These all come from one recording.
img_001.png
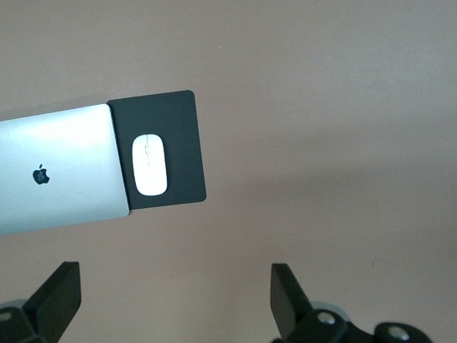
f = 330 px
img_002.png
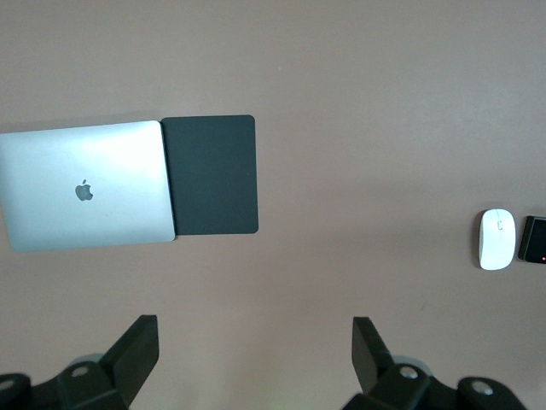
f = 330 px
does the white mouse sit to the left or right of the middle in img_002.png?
Right
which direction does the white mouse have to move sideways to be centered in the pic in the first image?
Right
